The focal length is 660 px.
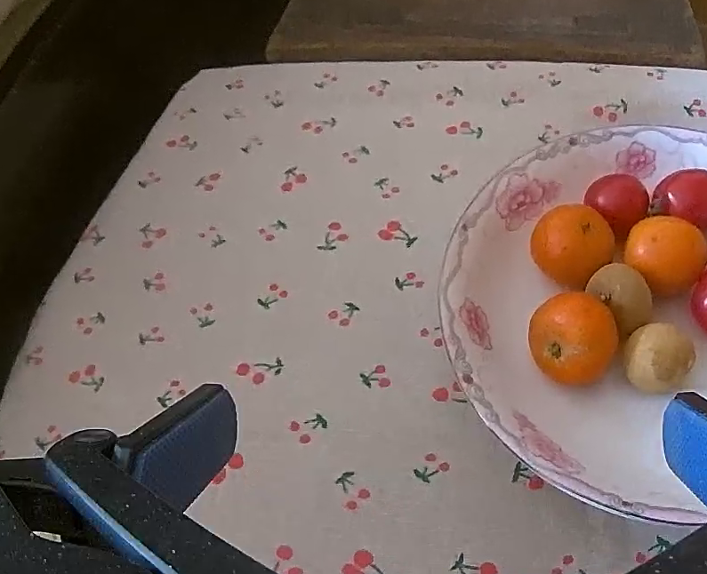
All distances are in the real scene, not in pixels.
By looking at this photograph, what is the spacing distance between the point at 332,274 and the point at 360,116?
0.11 metres

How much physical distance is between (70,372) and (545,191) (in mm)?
226

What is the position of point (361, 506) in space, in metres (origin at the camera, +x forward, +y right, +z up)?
(0.232, 0.001, -0.079)

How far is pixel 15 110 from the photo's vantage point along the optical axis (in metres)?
0.32

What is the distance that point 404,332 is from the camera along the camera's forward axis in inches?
10.81

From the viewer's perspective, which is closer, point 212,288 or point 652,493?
point 652,493

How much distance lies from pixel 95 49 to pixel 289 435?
27.8cm

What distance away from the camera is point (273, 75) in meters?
0.40

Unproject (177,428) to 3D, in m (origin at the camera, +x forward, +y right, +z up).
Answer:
(0.122, -0.034, -0.027)

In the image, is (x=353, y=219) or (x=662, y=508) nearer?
(x=662, y=508)

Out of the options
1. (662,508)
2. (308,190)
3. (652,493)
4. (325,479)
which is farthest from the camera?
(308,190)

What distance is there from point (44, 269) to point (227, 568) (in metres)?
0.31

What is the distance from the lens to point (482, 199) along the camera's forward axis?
0.874 ft

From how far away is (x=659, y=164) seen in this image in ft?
0.89

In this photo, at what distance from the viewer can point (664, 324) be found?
0.22 metres

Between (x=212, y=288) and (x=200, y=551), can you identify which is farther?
(x=212, y=288)

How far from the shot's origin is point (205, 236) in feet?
1.06

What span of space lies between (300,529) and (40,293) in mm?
197

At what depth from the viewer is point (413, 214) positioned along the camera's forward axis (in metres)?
0.31

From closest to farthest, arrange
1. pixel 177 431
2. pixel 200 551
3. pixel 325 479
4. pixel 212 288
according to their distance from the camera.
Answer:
pixel 200 551, pixel 177 431, pixel 325 479, pixel 212 288

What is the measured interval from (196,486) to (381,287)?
6.79 inches

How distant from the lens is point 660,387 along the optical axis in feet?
0.72

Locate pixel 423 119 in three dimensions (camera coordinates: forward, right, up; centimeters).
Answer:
(35.3, 3.7, 9.1)
